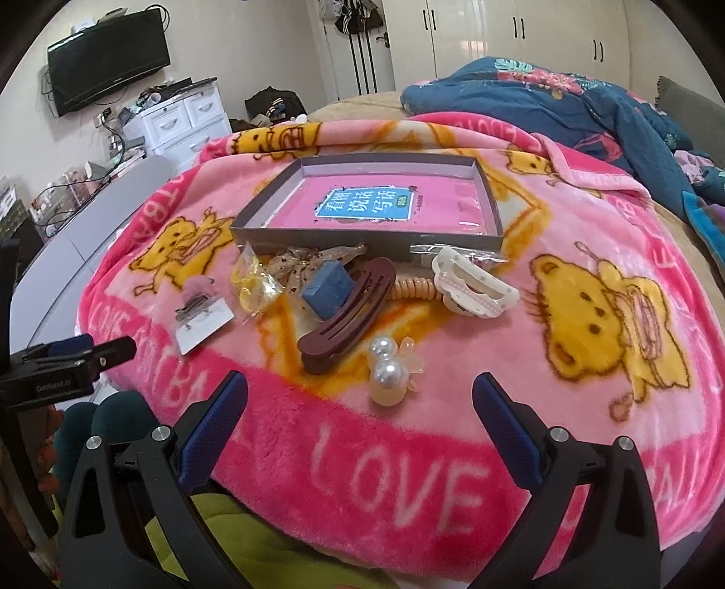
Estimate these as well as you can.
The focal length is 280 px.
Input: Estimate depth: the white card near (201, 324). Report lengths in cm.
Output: About 23.8 cm.
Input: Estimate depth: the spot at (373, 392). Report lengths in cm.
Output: About 17.4 cm.
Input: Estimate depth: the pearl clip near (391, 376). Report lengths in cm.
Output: About 16.7 cm.
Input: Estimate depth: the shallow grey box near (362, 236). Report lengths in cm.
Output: About 26.2 cm.
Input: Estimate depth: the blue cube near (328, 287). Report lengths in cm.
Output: About 22.4 cm.
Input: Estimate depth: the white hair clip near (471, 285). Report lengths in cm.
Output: About 20.6 cm.
